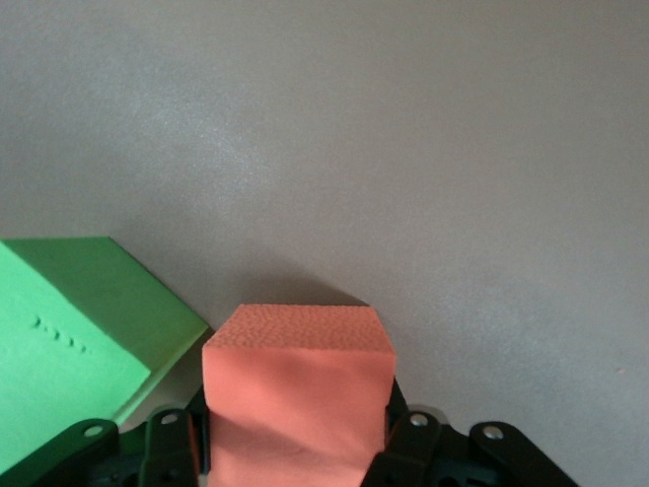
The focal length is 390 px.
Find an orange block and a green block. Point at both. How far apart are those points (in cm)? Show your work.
Orange block: at (298, 377), depth ≈ 11.6 cm
Green block: at (93, 330), depth ≈ 12.1 cm
Difference in the image plane ≈ 6.5 cm
Depth difference = 12.1 - 11.6 = 0.5 cm
Distance = √(difference in the image plane² + depth difference²) = √(6.5² + 0.5²) = 6.5 cm
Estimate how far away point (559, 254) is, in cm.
18.3
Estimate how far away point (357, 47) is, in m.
0.174
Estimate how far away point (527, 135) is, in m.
0.179
